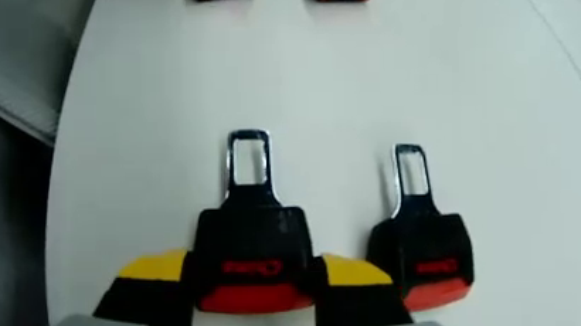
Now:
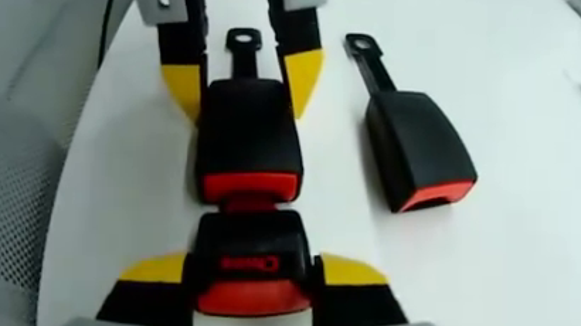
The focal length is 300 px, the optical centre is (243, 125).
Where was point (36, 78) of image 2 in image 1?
out of view
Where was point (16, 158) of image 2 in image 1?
[56, 11]
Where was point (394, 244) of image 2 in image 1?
[324, 19]
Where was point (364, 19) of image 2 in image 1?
out of view
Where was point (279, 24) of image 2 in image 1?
out of view
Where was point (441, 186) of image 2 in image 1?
out of view
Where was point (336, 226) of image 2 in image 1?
[281, 9]
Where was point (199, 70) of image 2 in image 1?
out of view
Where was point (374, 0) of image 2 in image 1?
out of view
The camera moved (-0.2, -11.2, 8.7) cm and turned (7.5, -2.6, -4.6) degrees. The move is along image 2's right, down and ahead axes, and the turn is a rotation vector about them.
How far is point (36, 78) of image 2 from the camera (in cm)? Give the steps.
Match in image 1: out of view, so can't triangulate
Estimated depth ≈ 19.1 cm
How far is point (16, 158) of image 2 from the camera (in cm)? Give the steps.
Match in image 1: (56, 11)
Lens distortion: too large to triangulate
Estimated depth ≈ 16.0 cm
